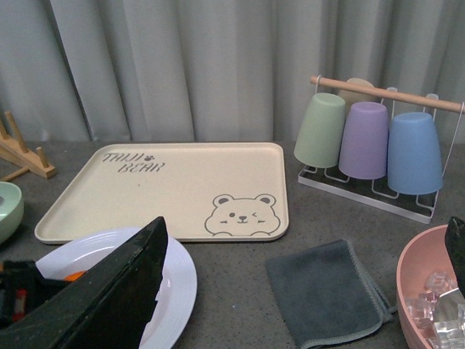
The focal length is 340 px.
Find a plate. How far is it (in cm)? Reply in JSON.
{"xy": [80, 255], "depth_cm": 43.5}
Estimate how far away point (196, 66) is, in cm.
67.4
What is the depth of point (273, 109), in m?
0.750
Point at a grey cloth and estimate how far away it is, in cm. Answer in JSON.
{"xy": [331, 302], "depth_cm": 40.0}
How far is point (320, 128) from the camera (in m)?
0.542
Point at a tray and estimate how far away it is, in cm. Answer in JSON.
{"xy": [215, 191], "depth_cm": 60.1}
